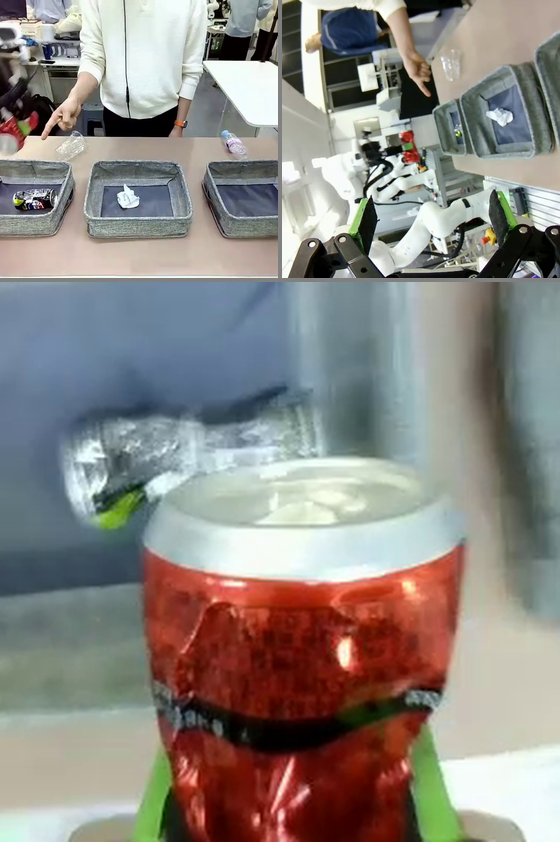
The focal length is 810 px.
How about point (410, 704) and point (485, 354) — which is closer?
point (410, 704)

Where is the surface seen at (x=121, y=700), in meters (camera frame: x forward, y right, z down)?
(0.350, -0.070, 0.062)

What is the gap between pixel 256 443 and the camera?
35.0cm

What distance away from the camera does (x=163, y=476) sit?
0.352 meters

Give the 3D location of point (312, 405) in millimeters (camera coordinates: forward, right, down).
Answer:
(384, 16, -76)

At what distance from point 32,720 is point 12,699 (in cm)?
2.2

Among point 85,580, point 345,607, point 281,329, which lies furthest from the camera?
point 85,580

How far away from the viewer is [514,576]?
43.3cm

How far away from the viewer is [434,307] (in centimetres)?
38.4

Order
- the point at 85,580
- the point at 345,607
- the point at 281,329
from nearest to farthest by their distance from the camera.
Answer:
1. the point at 345,607
2. the point at 281,329
3. the point at 85,580

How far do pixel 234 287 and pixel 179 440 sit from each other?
8.3 centimetres

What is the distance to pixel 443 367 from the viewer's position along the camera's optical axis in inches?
15.48

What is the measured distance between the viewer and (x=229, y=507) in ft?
0.409

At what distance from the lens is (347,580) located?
11.2cm

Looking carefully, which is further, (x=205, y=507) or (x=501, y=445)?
(x=501, y=445)

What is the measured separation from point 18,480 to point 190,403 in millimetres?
93

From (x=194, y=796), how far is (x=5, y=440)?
29.3 centimetres

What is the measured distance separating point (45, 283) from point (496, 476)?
0.815ft

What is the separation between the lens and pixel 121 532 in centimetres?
39.7

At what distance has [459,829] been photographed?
4.69 inches

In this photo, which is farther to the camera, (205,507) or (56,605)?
(56,605)

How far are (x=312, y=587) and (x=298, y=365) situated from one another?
28.6 cm

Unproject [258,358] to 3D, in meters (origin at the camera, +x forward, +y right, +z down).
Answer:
(0.378, -0.010, -0.097)
